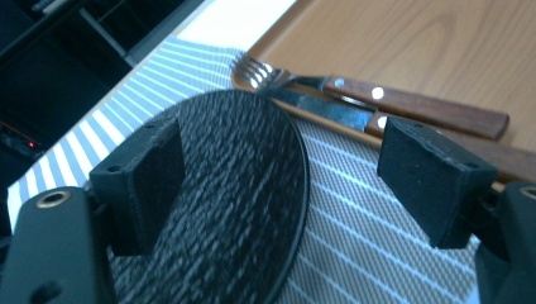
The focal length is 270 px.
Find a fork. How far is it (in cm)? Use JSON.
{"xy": [477, 122], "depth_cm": 12.9}
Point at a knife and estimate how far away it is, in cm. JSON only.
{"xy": [352, 120], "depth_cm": 16.4}
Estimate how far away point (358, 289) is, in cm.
12.2
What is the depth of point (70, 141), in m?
0.36
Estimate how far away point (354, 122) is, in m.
0.16
